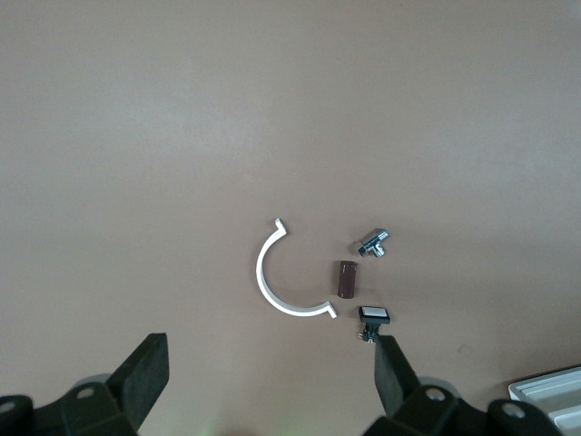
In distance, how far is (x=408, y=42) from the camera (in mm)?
565

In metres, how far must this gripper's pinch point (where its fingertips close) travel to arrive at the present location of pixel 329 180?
0.462

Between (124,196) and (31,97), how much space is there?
0.739 ft

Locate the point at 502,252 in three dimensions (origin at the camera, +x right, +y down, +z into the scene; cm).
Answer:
(36.6, 5.3, 61.2)

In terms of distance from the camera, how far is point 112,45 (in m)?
0.577

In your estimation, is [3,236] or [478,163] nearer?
[478,163]

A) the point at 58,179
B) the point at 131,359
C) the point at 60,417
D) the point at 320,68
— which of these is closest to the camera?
the point at 60,417

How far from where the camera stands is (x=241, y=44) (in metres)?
0.572

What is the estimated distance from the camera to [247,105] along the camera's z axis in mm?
586

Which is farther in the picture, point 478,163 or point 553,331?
point 553,331

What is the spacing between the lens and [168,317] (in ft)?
2.118

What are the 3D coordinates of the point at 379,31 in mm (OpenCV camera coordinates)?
(140, -307, 563)

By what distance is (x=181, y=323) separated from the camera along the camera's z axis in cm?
64.7

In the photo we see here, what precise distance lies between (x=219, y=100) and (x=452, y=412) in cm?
57.6

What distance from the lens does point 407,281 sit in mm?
624

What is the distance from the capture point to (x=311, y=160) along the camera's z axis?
597 mm

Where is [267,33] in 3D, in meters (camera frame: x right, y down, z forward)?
(-0.042, -0.306, 0.568)

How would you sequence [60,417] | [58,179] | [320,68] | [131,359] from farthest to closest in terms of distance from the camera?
[58,179] → [320,68] → [131,359] → [60,417]

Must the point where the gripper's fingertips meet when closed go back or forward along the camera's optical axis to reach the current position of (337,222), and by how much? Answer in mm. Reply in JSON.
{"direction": "forward", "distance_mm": 448}

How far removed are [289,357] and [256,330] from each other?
3.15 inches

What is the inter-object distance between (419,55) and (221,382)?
67.4 centimetres

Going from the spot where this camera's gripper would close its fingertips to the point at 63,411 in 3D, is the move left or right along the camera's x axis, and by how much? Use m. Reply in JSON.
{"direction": "left", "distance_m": 0.056}

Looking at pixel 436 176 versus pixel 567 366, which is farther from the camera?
pixel 567 366

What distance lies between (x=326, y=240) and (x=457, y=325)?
11.30 inches

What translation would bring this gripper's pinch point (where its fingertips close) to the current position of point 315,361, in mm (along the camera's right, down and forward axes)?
(51, 196, 486)

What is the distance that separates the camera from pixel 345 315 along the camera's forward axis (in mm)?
636

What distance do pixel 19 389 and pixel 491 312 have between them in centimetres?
90.0
